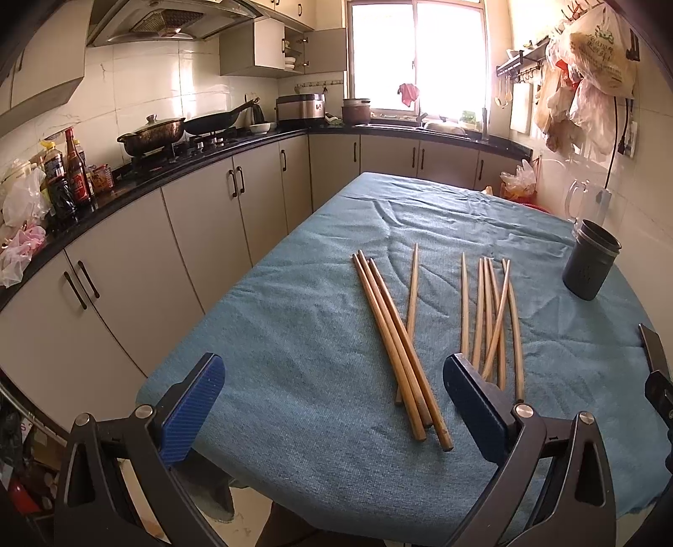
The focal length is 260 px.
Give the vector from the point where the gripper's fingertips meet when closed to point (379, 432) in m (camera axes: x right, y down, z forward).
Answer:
(0.031, 0.068, 0.021)

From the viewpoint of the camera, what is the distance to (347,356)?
0.21 meters

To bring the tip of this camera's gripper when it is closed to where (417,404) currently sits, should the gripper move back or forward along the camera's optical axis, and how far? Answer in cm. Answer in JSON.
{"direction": "forward", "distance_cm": 3.0}

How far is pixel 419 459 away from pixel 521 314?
0.21m

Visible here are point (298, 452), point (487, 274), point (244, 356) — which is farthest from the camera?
point (487, 274)

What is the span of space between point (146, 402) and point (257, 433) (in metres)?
0.11

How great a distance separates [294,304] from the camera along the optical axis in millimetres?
260

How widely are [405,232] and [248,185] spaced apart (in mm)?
985

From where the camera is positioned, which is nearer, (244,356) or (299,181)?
(244,356)

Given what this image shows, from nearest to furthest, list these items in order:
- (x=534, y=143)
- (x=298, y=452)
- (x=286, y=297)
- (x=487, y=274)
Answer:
1. (x=298, y=452)
2. (x=286, y=297)
3. (x=487, y=274)
4. (x=534, y=143)

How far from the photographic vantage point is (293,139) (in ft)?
4.53

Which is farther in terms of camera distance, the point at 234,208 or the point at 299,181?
the point at 299,181

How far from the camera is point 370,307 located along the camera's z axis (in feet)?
0.84

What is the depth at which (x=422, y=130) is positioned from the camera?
135.5cm

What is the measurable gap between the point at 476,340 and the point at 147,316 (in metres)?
0.95

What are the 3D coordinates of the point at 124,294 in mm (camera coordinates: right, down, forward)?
(-670, 44, 626)

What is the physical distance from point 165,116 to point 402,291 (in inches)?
60.84

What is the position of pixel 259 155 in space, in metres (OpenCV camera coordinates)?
(-0.371, -0.615, 1.136)

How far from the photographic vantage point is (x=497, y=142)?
4.522ft

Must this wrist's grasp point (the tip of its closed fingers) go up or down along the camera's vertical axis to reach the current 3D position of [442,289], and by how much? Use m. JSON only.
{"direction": "up", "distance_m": 0.025}

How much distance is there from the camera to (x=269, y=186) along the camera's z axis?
4.223 ft

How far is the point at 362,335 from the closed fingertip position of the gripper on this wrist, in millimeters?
101

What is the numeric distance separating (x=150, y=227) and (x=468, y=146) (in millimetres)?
1611

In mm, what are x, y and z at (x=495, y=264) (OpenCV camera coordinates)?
(233, -24, 322)

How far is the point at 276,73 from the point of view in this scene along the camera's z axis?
5.029ft

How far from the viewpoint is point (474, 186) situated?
1.33 meters

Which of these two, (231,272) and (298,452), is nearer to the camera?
(298,452)
